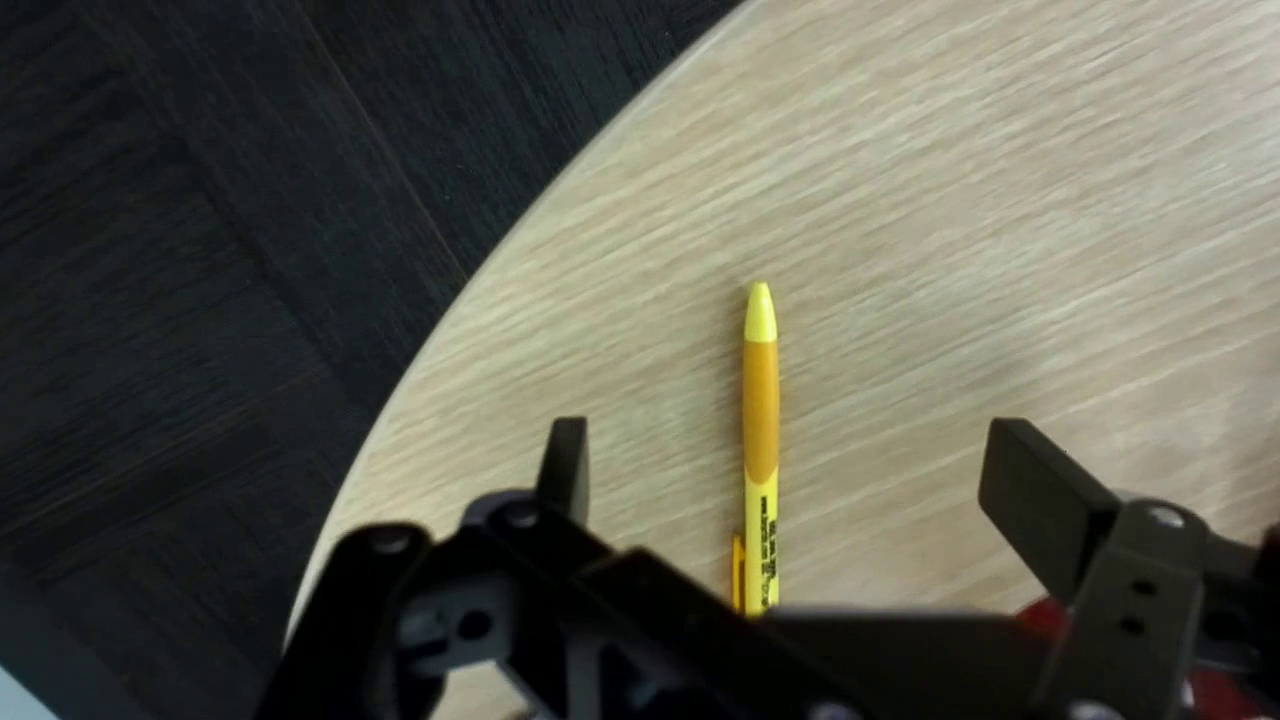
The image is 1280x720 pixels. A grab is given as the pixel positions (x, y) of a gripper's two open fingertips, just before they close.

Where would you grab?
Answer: [[711, 453], [808, 452]]

